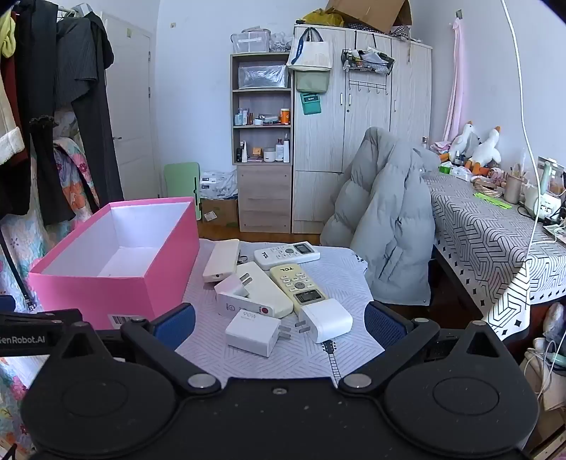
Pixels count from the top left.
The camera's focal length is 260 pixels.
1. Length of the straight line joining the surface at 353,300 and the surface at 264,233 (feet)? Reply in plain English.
The distance separating the surface at 353,300 and the surface at 264,233 is roughly 6.3 feet.
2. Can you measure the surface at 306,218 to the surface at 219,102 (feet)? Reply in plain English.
The estimated distance from the surface at 219,102 to the surface at 306,218 is 4.3 feet.
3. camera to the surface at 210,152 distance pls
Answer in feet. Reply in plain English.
The surface at 210,152 lies at roughly 7.5 feet from the camera.
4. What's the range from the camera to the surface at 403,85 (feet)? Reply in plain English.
Seen from the camera, the surface at 403,85 lies at a depth of 5.3 feet.
